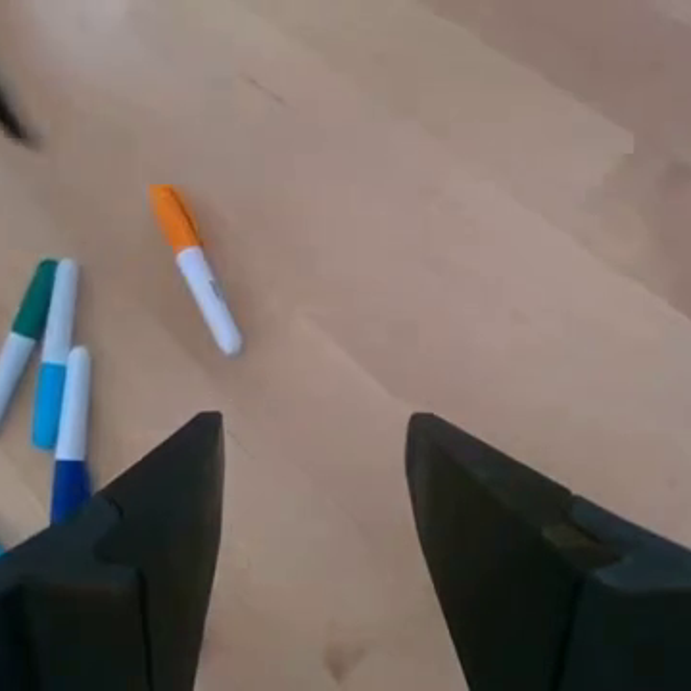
Operator: Which way should the green cap @ (37, 300) slide to get farther from the centre of the photo, right or left?
Robot: left
Operator: Is the green cap @ (37, 300) closest to the left or right edge of the photo?
Robot: left
